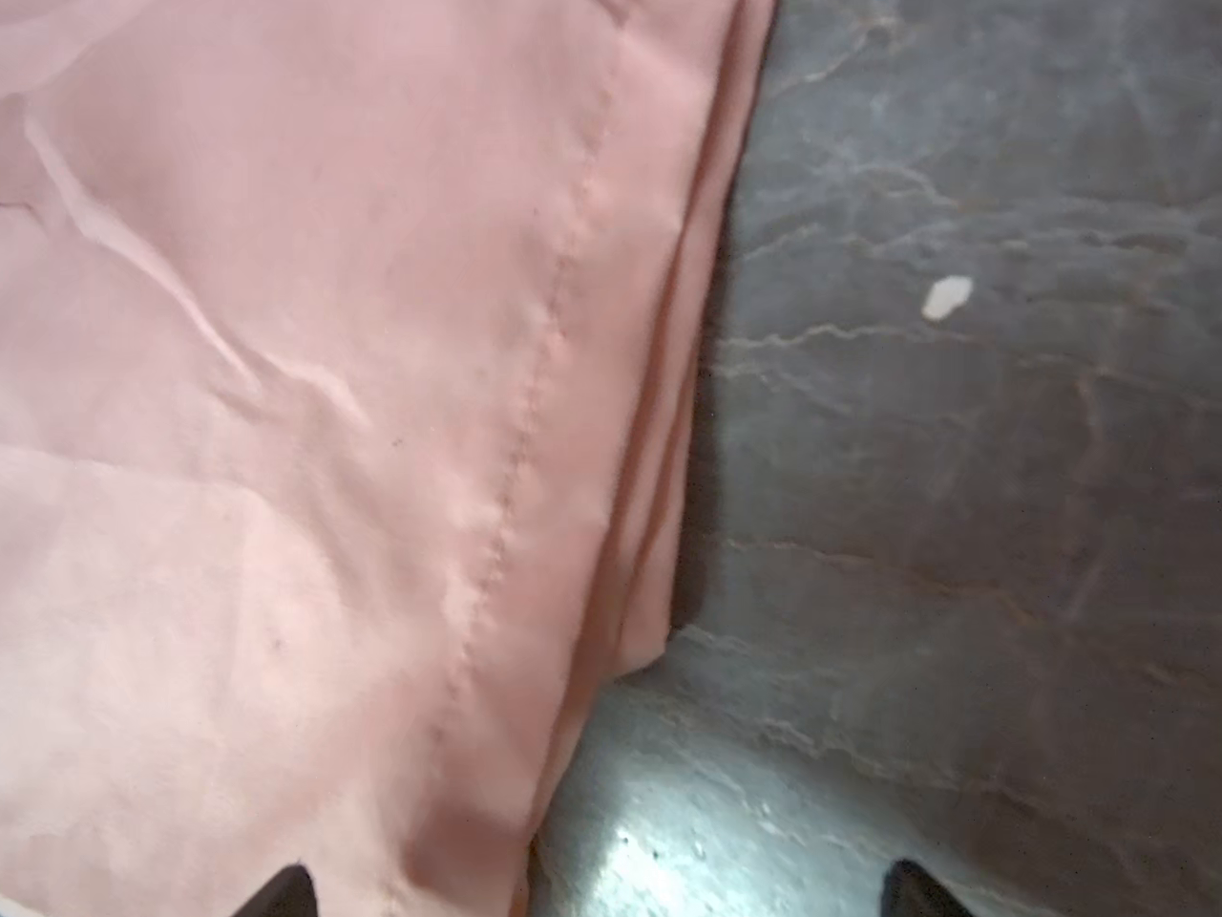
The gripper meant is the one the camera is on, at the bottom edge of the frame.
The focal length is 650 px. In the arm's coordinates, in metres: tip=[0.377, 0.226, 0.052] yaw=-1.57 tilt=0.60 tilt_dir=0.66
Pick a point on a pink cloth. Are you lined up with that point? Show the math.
Pink cloth: pixel (194, 304)
Where the gripper would land if lowered vertically: (651, 809)
Offset right in the picture ≈ -0.079 m
Offset up in the picture ≈ 0.092 m
Picture right, in the arm's axes = (cos(yaw), sin(yaw)) = (cos(-1.57), sin(-1.57)) = (0.001, -1.000)
Picture up, in the arm's axes = (-sin(yaw), cos(yaw)) = (1.000, 0.001)
Move = offset right * picture right + offset up * picture up = -0.079 * (0.001, -1.000) + 0.092 * (1.000, 0.001) = (0.092, 0.079) m
Target = tip + move = (0.377, 0.226) + (0.092, 0.079) = (0.469, 0.305) m
Length of the move = sqrt(0.092^2 + 0.079^2) = 0.121 m
Lined up (within 0.02 m)? 0.121 >= 0.02, so no
